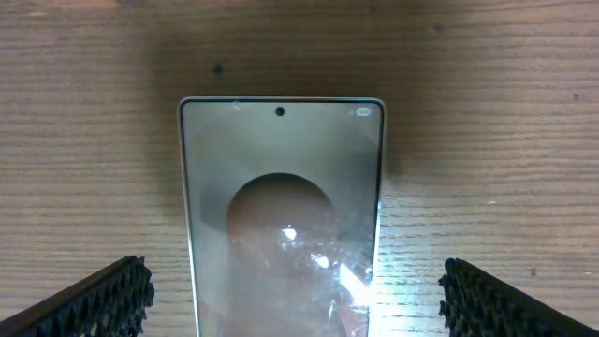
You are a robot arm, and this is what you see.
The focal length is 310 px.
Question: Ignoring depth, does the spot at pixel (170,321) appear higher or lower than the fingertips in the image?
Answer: lower

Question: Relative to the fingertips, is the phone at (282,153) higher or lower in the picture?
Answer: higher

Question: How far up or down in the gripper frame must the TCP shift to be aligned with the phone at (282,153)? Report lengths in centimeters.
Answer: up: 2.7

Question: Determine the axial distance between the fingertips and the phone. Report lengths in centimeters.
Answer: 3.5

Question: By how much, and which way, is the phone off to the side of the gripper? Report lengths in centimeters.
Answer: left: 0.6

